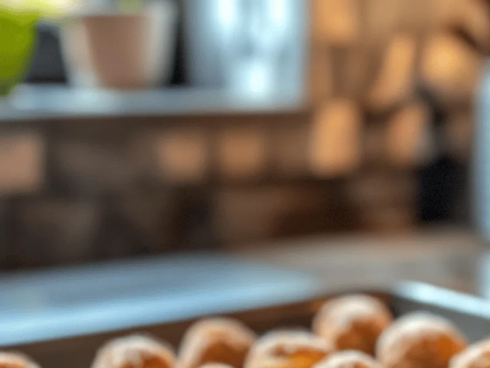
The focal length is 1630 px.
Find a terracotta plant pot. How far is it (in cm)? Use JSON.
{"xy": [120, 44], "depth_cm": 164.6}
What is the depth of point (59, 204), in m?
1.539
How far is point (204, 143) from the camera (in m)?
1.590
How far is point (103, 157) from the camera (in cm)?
153.6
